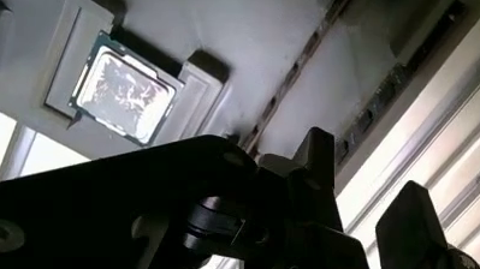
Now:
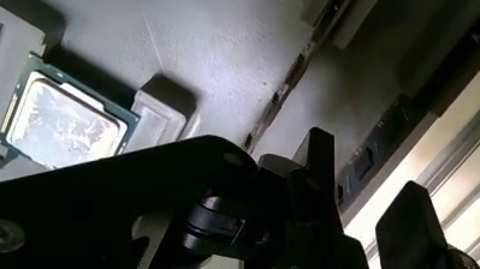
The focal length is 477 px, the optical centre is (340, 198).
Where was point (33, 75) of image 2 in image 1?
[102, 48]
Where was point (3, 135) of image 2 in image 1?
[73, 98]
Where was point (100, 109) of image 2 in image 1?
[153, 77]
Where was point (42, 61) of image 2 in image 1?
[109, 38]
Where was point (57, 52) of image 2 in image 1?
[120, 30]
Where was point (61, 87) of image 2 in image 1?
[124, 58]
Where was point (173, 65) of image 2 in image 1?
[212, 42]
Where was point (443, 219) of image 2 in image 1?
[431, 174]
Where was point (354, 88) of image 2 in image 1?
[357, 61]
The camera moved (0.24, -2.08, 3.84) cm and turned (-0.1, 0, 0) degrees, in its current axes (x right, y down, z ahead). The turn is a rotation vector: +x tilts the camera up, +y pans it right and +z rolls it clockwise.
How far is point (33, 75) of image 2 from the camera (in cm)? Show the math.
Same point in image 1: (102, 48)
Lens distortion: small
Without the rotation = (102, 48) rotated by (0.1, 0, 0) degrees = (102, 47)
Disparity in x = 102 - 33 = 69 px
Pixels from centre = 102 - 340 = -238 px
Depth = (focal length * move right - pixels from centre * move ahead) / disparity = (477 * 0.24 - (-238) * 3.84) / 69 = (114.48 - (-913.92)) / 69 = 1028.4 / 69 = 14.9 cm
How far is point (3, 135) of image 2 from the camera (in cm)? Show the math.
Same point in image 1: (73, 98)
Lens distortion: too large to triangulate
Depth by eye ≈ 15.9 cm
